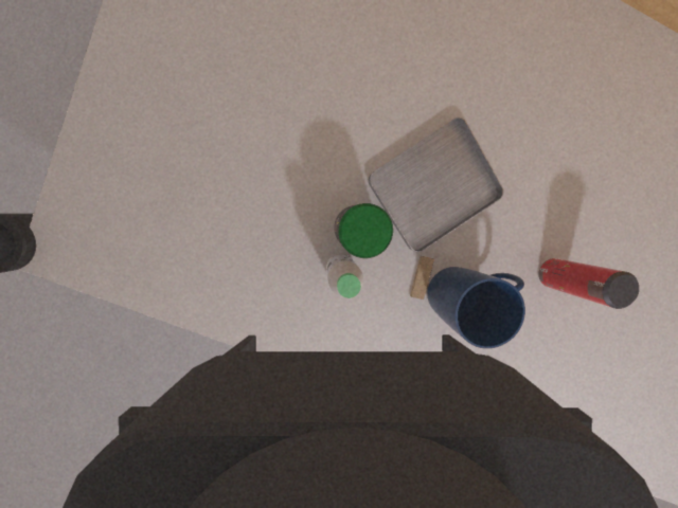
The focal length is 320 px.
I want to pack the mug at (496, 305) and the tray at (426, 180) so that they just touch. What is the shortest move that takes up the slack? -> 5.0 centimeters
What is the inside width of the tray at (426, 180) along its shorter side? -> 14.9 centimeters
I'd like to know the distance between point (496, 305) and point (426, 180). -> 22.9 centimeters
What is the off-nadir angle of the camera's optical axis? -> 8°
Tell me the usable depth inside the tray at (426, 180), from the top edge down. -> 1.6 centimeters
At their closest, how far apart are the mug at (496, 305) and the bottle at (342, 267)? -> 12.7 centimeters
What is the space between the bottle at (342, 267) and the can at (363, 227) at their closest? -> 1.1 centimeters
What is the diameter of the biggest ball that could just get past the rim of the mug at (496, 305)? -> 9.3 centimeters
